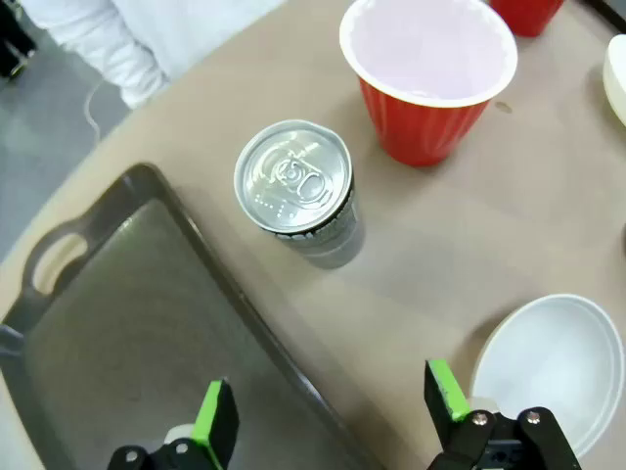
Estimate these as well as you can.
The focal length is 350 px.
How far off is the point at 297,445 from whoever took this picture?
It's roughly 220 mm from the lens.
the depth at the point at 541,347?
Maybe 205 mm.
Camera-to-point at 111,184 range?
Its depth is about 268 mm.
